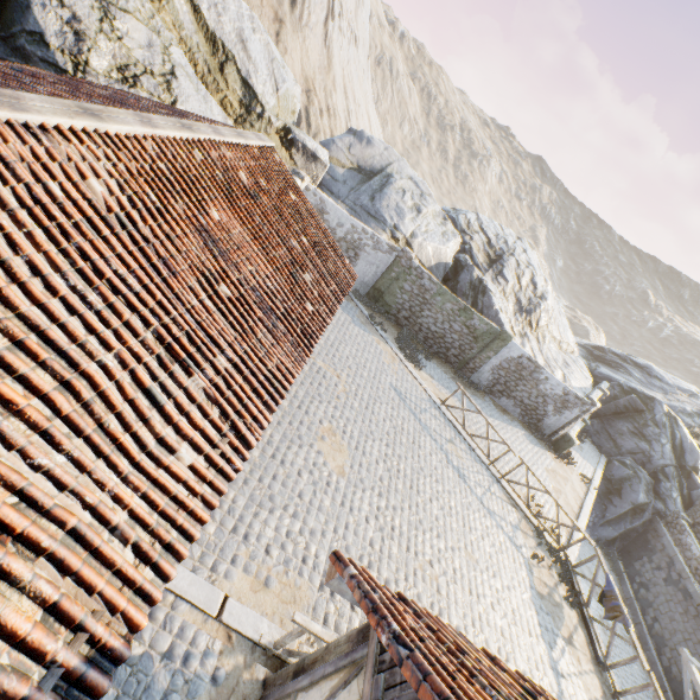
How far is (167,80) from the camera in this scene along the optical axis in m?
11.3

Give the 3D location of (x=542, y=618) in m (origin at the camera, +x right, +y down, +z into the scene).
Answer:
(5.25, 7.33, 10.44)

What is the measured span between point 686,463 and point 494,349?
17078 mm

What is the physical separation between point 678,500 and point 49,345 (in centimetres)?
3254

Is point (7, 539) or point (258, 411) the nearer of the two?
point (7, 539)

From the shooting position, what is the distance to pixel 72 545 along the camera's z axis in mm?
2653

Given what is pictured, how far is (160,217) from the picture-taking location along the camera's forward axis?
16.5ft

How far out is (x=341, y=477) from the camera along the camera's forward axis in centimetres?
954

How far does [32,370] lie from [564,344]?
3441 centimetres

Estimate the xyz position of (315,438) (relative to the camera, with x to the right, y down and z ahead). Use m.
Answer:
(-0.93, 2.33, 9.97)

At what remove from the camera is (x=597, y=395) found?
23143 mm

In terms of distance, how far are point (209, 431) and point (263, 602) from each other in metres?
4.07

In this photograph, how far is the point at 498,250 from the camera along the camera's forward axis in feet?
88.7

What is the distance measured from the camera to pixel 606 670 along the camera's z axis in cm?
1033

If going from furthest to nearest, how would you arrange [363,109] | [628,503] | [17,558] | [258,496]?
[363,109] → [628,503] → [258,496] → [17,558]

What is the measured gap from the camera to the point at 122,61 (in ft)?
34.2

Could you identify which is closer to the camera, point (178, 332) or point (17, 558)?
point (17, 558)

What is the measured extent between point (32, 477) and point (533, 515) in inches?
595

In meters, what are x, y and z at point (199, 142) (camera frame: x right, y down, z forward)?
(-2.73, -3.75, 6.84)

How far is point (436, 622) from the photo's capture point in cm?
421

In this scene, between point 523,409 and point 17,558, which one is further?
point 523,409

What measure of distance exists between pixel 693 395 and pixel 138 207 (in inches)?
1629

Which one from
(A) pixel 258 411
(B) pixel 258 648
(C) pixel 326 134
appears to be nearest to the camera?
(A) pixel 258 411
